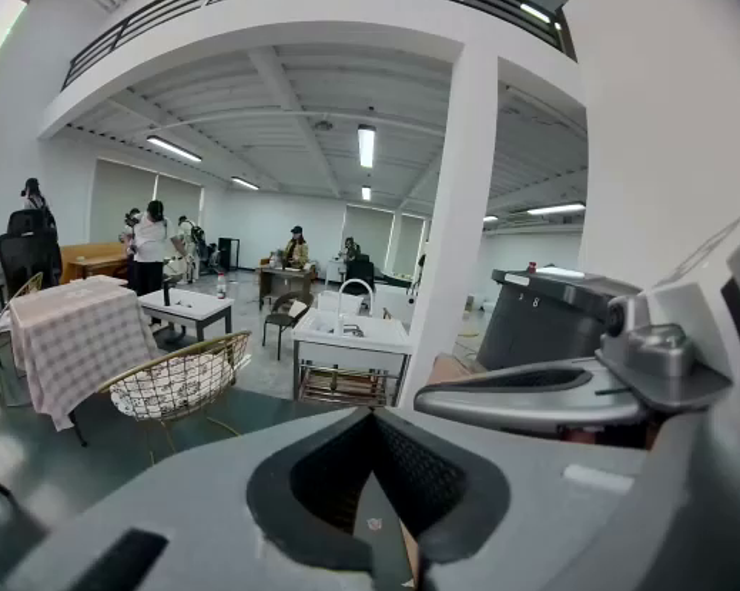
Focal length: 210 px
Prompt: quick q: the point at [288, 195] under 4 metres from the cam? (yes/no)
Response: no

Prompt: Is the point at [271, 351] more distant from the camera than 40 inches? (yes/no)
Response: yes

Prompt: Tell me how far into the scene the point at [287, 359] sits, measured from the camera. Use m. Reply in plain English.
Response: Seen from the camera, the point at [287, 359] lies at a depth of 2.274 metres.

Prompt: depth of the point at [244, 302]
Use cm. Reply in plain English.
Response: The point at [244, 302] has a depth from the camera of 370.7 centimetres.

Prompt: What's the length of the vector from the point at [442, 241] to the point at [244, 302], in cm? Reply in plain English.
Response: Measured in 3D, the distance from the point at [442, 241] to the point at [244, 302] is 381.9 centimetres.

